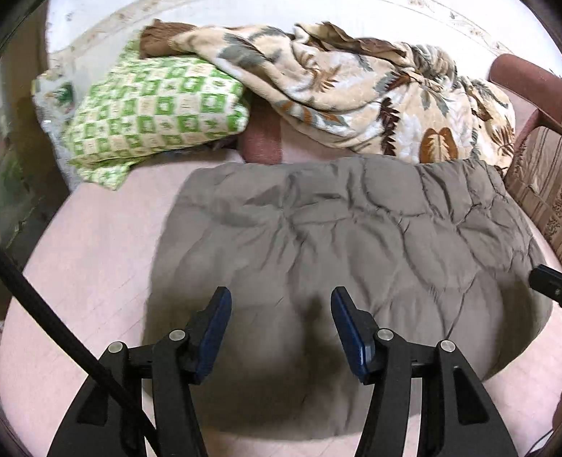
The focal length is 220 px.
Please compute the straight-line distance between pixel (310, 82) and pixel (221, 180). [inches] I'd say 11.4 inches.
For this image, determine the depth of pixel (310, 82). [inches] Its depth is about 14.2 inches.
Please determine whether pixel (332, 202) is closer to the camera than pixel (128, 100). Yes.
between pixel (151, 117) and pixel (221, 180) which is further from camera That's pixel (151, 117).
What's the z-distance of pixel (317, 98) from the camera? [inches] That's 14.8 inches.
